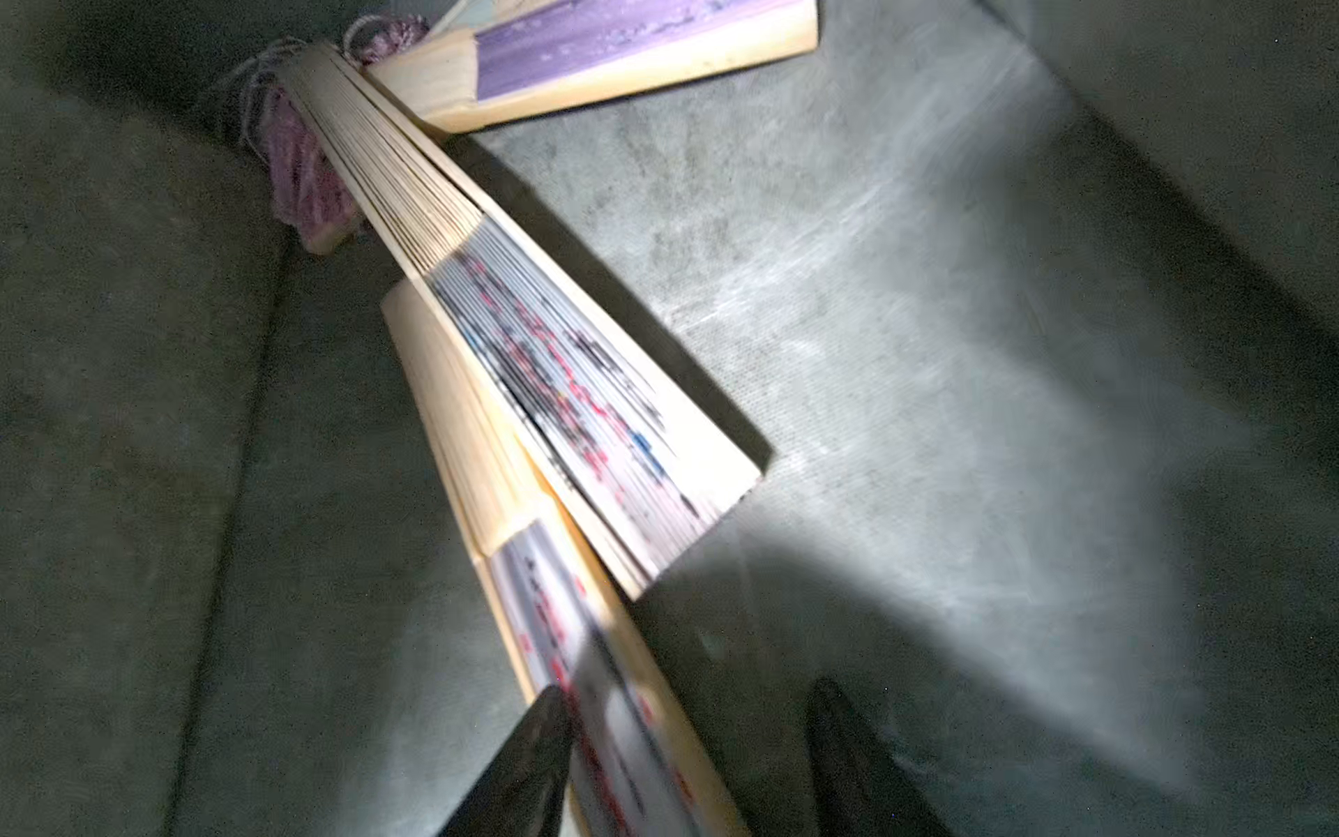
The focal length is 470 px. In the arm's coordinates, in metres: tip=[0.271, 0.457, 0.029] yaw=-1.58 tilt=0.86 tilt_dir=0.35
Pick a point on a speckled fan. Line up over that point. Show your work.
Speckled fan: pixel (579, 405)
Spot straight below the gripper: (676, 699)
Offset right in the picture ≈ -0.018 m
Offset up in the picture ≈ 0.056 m
Picture right, in the arm's axes = (cos(yaw), sin(yaw)) = (cos(-1.58), sin(-1.58)) = (-0.009, -1.000)
Picture up, in the arm's axes = (-sin(yaw), cos(yaw)) = (1.000, -0.009)
Move = offset right · picture right + offset up · picture up = -0.018 · (-0.009, -1.000) + 0.056 · (1.000, -0.009) = (0.056, 0.017) m
Goal = tip + move = (0.271, 0.457) + (0.056, 0.017) = (0.327, 0.474) m
Distance to move = √(0.056² + 0.017²) = 0.059 m
Lined up before moving (within 0.02 m)? 0.059 ≥ 0.02, so no
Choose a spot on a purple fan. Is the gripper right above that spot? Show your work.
Purple fan: pixel (634, 42)
Spot straight below the gripper: (676, 699)
Offset right in the picture ≈ -0.004 m
Offset up in the picture ≈ 0.150 m
Picture right, in the arm's axes = (cos(yaw), sin(yaw)) = (cos(-1.58), sin(-1.58)) = (-0.009, -1.000)
Picture up, in the arm's axes = (-sin(yaw), cos(yaw)) = (1.000, -0.009)
Move = offset right · picture right + offset up · picture up = -0.004 · (-0.009, -1.000) + 0.150 · (1.000, -0.009) = (0.150, 0.003) m
Goal = tip + move = (0.271, 0.457) + (0.150, 0.003) = (0.421, 0.460) m
Distance to move = √(0.150² + 0.003²) = 0.150 m
Lined up (within 0.02 m)? 0.150 ≥ 0.02, so no
